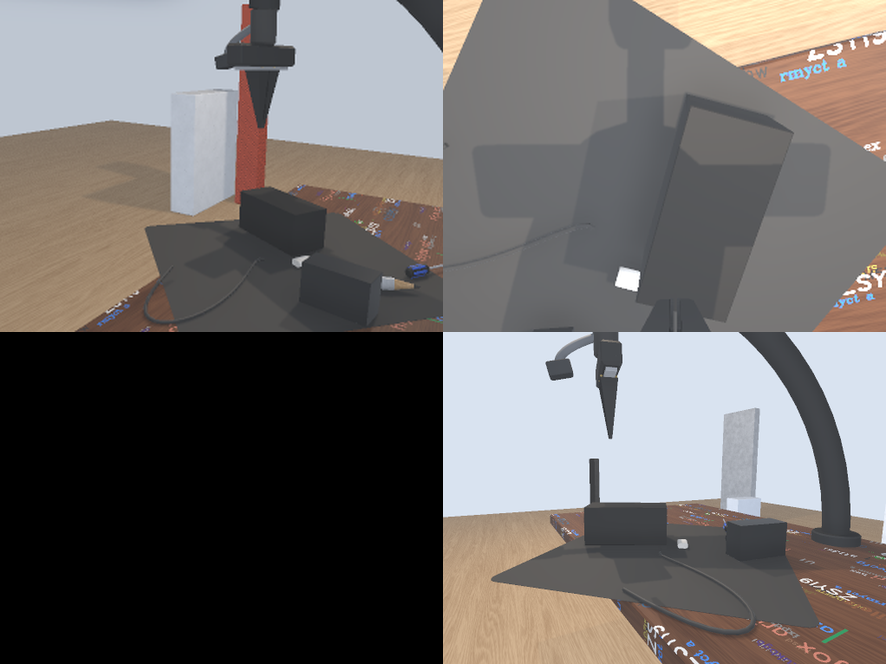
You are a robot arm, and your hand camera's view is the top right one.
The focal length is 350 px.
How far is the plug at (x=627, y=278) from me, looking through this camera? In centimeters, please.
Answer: About 34 cm.
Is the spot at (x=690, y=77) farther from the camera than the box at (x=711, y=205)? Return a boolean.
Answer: true
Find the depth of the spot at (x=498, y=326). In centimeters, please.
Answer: It's 38 cm away.
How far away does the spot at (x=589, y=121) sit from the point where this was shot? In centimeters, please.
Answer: Around 31 cm.
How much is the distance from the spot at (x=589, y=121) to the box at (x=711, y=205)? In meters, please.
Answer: That's roughly 0.13 m.
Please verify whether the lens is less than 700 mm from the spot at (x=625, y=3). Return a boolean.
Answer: true
